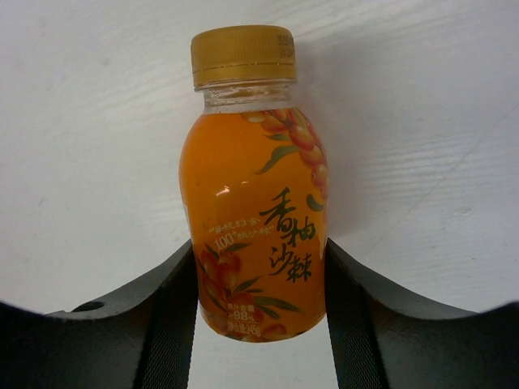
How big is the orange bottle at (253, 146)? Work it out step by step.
Actual size ≈ 11.4 cm
Opposite edges: (253, 25), (253, 342)
Apparent size = 342 - 25 = 317 px
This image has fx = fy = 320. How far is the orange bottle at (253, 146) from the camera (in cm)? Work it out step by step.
Depth = focal length · actual size / apparent size = 320 · 11.4 / 317 = 11.5 cm
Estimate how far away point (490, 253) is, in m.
0.17
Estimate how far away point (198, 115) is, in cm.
18.5
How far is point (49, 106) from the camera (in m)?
0.21
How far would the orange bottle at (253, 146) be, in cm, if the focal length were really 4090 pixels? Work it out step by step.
Depth = focal length · actual size / apparent size = 4090 · 11.4 / 317 = 147.1 cm
